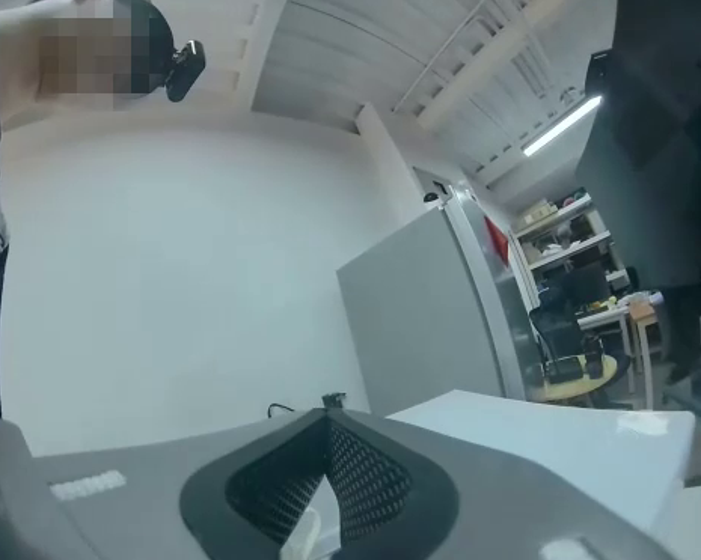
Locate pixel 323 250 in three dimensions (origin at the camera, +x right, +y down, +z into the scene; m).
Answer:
(-0.132, -0.145, 1.104)

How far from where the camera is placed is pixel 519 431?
22.4cm

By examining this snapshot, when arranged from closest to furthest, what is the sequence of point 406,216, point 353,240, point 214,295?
point 214,295
point 353,240
point 406,216

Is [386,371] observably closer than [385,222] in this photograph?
Yes

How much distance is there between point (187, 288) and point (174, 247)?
189mm

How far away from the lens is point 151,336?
0.61 meters

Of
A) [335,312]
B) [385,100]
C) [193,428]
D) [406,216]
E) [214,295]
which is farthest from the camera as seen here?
[385,100]

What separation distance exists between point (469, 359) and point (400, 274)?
0.33 m

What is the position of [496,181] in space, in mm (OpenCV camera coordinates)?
(2160, -1473, 2978)

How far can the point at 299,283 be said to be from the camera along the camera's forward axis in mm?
973

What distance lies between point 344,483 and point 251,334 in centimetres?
82.1

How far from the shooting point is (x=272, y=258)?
955 millimetres

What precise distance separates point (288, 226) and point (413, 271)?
654 mm

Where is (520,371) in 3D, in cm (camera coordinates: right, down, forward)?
(41.0, 20.8, 45.4)

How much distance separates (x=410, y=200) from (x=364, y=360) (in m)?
1.03

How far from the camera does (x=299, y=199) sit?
115.6 centimetres

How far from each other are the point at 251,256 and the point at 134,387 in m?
0.67

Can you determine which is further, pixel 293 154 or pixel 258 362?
pixel 293 154

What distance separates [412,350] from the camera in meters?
0.69

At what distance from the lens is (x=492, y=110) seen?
1932 mm

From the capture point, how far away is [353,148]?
159.8 cm

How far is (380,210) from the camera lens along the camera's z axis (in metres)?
1.45
